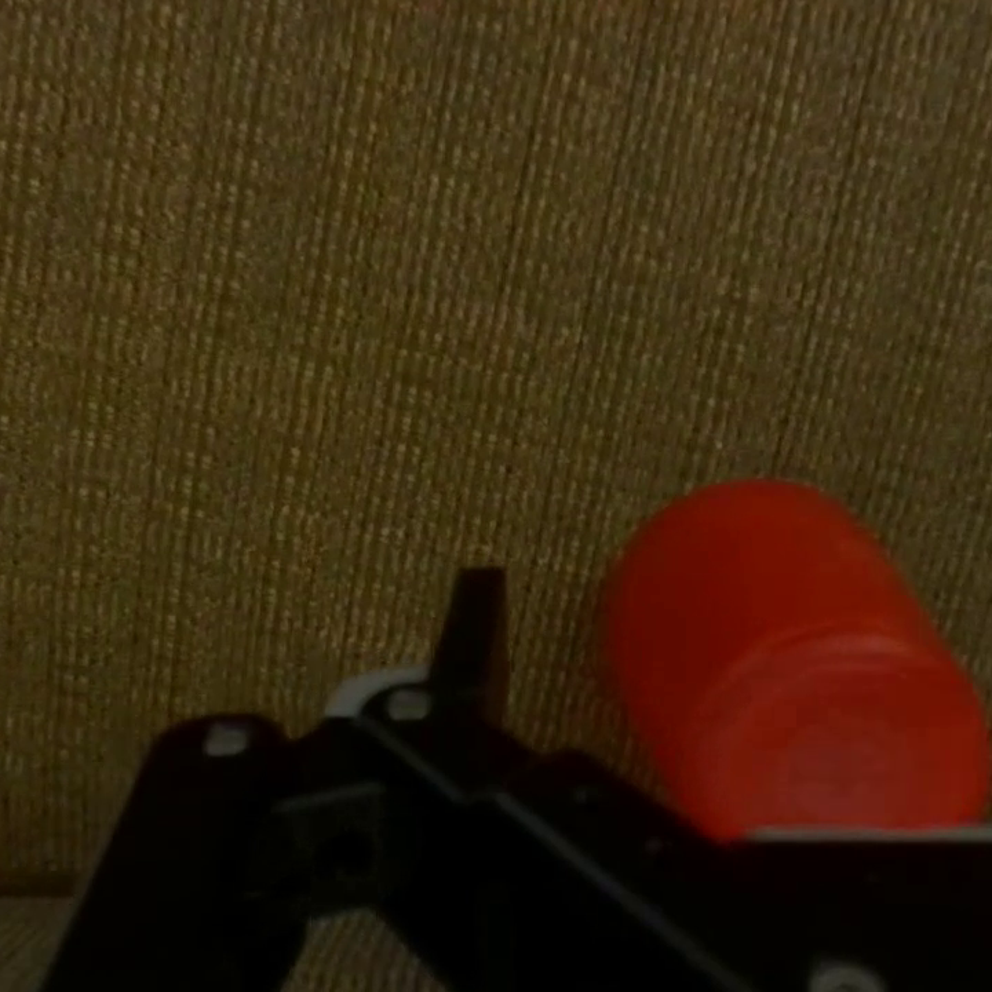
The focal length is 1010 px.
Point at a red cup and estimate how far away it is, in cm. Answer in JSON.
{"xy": [792, 684], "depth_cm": 17.1}
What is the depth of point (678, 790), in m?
0.181
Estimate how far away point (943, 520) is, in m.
0.257
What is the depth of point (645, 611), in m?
0.218
